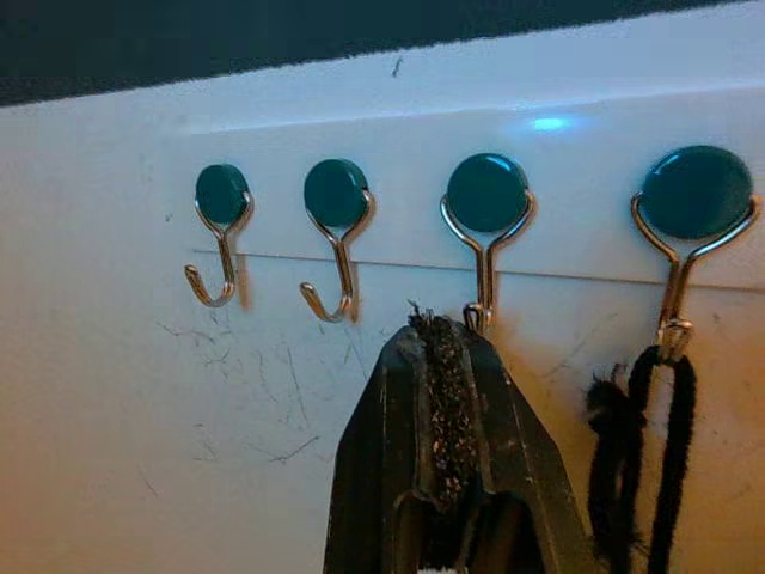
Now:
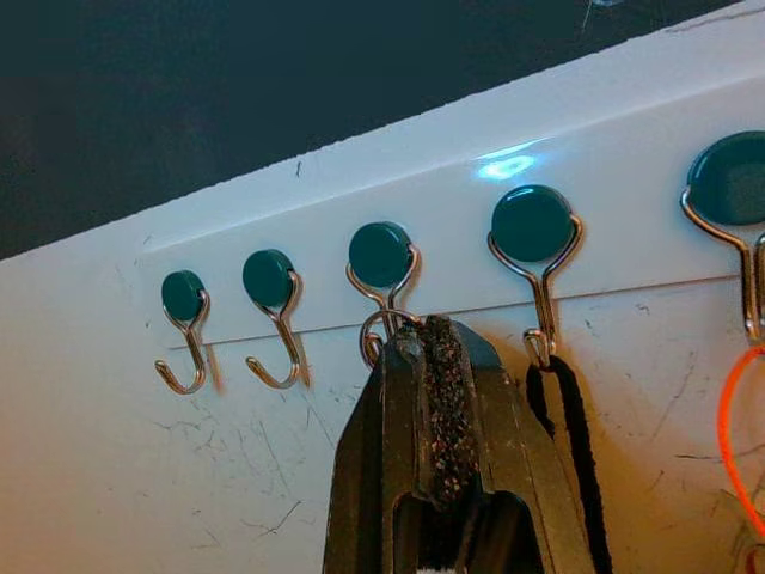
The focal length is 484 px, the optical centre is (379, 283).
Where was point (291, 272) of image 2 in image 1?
[365, 191]
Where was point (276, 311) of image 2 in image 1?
[338, 233]
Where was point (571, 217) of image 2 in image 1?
[753, 195]
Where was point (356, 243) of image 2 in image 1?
[461, 174]
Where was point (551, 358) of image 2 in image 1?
[668, 350]
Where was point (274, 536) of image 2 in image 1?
[281, 465]
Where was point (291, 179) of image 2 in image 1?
[384, 79]
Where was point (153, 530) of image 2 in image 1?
[144, 433]
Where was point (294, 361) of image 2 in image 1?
[346, 294]
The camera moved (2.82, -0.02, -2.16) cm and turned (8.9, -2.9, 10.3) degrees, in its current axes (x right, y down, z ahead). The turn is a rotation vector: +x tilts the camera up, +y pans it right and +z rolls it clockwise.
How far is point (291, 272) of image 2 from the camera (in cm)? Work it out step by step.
In image 1: (365, 191)
Lens distortion: small
Without the rotation = (365, 191) rotated by (-8.9, 2.9, -10.3) degrees = (380, 269)
Shift in x = 380 − 291 = 89 px
Pixels from centre = 380 − 379 = 1 px
Depth = (focal length × move right − pixels from centre × move ahead) / shift = (484 × 2.82 − 1 × (-2.16)) / 89 = (1364.88 − (-2.16)) / 89 = 1367.04 / 89 = 15.4 cm
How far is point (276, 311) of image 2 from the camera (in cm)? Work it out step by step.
In image 1: (338, 233)
Lens distortion: small
Without the rotation = (338, 233) rotated by (-8.9, 2.9, -10.3) degrees = (361, 314)
Shift in x = 361 − 276 = 85 px
Pixels from centre = 361 − 379 = -18 px
Depth = (focal length × move right − pixels from centre × move ahead) / shift = (484 × 2.82 − (-18) × (-2.16)) / 85 = (1364.88 − 38.88) / 85 = 1326 / 85 = 15.6 cm
